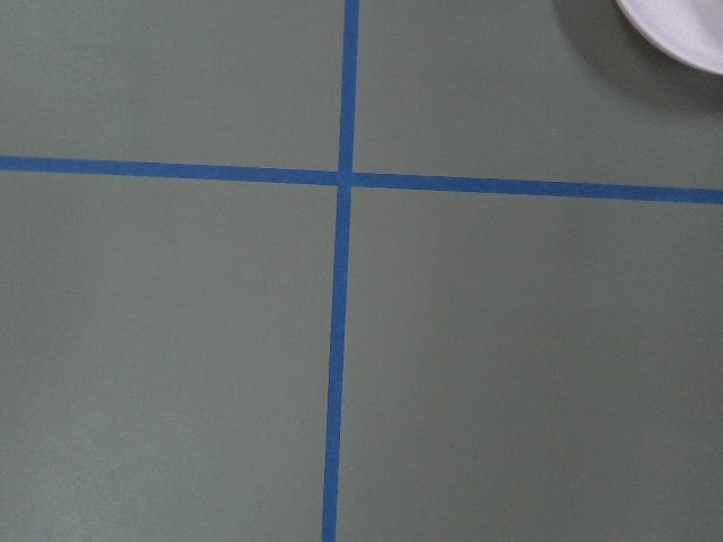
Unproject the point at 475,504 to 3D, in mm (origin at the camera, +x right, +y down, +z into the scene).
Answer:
(77, 158, 357)

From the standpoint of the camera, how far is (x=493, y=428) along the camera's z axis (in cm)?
35.6

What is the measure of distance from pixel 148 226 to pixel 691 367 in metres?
0.379

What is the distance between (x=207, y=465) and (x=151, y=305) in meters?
0.116

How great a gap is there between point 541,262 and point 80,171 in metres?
0.318

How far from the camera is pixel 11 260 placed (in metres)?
0.357

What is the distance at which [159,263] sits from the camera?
35.6 centimetres

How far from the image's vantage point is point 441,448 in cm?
35.7

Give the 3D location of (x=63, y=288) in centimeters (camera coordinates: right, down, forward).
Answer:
(-20.3, 1.0, 35.7)

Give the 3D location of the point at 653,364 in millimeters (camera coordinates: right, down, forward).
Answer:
(197, 61, 353)

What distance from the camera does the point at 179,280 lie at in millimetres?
356

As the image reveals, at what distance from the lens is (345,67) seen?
1.151ft

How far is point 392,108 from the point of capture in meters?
0.351

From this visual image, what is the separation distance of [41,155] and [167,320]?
0.141 meters

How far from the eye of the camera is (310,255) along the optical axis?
354mm

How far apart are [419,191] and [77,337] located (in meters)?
0.253

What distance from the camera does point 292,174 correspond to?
35.3cm

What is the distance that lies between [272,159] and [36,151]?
0.161 m
